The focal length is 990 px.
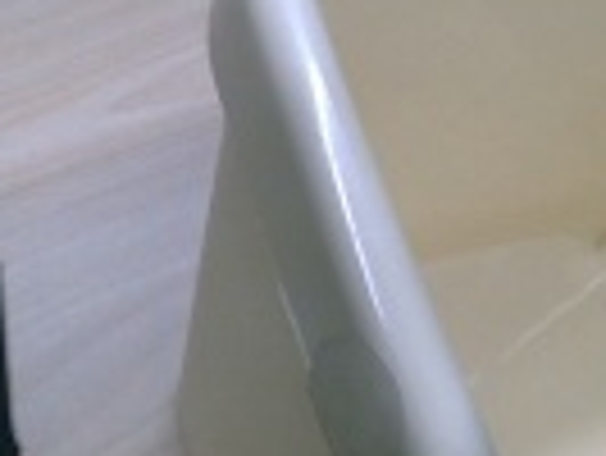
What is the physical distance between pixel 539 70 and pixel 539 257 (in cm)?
7.9

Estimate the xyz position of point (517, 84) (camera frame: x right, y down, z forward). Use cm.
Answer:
(4.5, -3.0, 21.7)

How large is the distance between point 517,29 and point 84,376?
129mm

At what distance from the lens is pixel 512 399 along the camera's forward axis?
264 mm

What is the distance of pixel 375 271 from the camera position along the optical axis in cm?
10.9

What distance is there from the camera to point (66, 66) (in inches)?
11.22

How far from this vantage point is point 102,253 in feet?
0.849

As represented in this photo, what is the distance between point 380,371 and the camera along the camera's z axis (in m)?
0.106

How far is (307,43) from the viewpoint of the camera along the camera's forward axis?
114 mm

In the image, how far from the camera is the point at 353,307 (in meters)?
0.109

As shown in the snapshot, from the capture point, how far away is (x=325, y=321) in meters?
0.104

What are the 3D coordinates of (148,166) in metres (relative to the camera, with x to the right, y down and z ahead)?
(-0.044, -0.017, 0.275)

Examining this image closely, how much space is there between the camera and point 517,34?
203 mm

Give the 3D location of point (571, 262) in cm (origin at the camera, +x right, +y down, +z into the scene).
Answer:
(7.5, 1.0, 28.3)

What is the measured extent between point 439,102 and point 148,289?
0.092m
